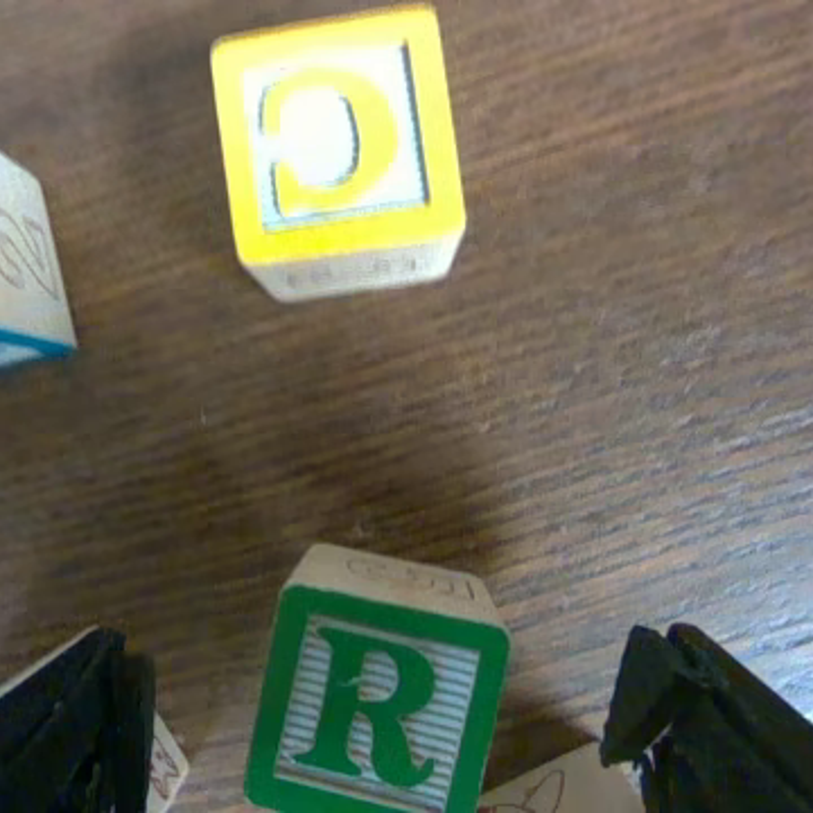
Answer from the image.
[request] In a horizontally flipped copy of this photo, which side would the block near <335, 109> be on compared with the wooden cube near <581, 775>, right or left?
[reply] Right.
[request] Claim one: the block near <335, 109> sits left of the wooden cube near <581, 775>. Claim two: the block near <335, 109> sits right of the wooden cube near <581, 775>. Which claim is false, the first claim or the second claim?
[reply] The second claim.
